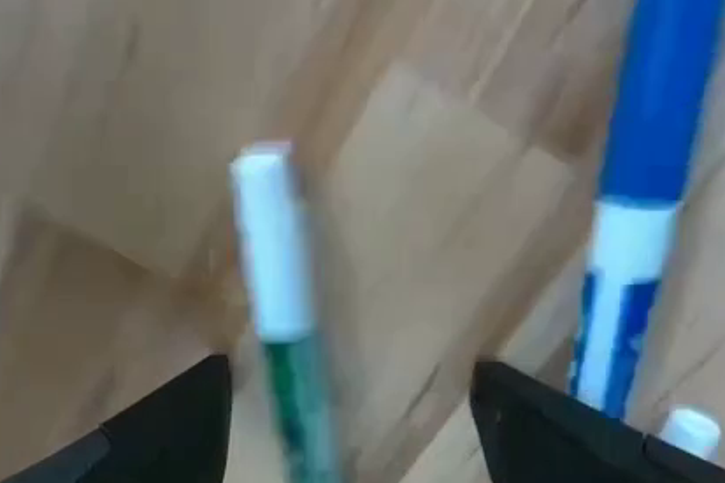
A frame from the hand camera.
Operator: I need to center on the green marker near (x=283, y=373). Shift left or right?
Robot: left
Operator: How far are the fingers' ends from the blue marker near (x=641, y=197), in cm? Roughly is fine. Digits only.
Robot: 6
